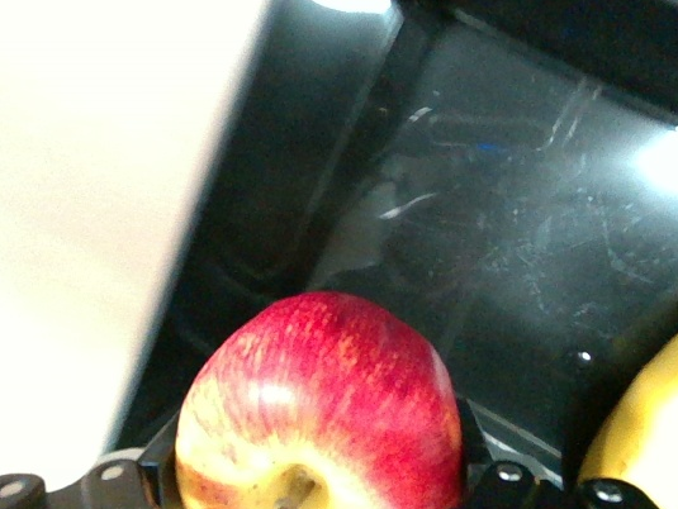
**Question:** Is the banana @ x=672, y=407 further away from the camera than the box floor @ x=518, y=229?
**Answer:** Nope

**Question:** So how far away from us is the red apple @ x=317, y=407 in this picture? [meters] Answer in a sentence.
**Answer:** The camera's distance to the red apple @ x=317, y=407 comes out to 0.111 m.

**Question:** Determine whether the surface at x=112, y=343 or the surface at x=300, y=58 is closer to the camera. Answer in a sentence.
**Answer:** When the surface at x=112, y=343 and the surface at x=300, y=58 are compared by distance to the camera, the closer is the surface at x=300, y=58.

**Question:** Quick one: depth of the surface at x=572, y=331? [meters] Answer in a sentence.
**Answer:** From the lens, the surface at x=572, y=331 is about 0.226 m away.

